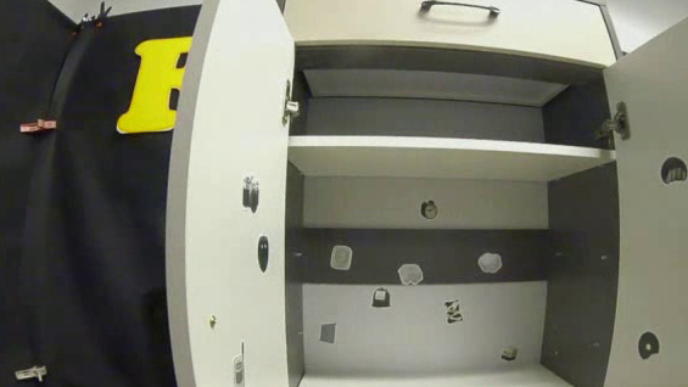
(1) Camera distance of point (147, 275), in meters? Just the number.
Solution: 0.710
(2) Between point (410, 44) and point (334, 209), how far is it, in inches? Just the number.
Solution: 13.1
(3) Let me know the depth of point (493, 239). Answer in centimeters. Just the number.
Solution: 65.2
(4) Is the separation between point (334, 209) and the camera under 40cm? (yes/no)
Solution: No.
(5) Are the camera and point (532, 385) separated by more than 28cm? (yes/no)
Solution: Yes.
